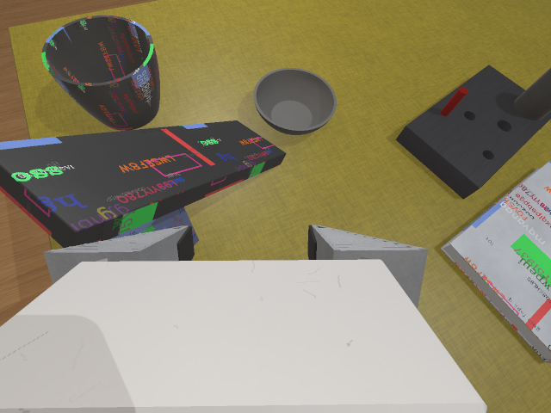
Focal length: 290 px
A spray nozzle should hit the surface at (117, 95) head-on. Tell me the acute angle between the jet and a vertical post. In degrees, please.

85°

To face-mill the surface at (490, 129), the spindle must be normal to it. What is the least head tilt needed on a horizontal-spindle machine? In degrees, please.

90°

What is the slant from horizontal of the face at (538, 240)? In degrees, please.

0°

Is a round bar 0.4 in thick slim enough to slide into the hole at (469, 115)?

yes

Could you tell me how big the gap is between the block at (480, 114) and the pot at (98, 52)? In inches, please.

11.5 in

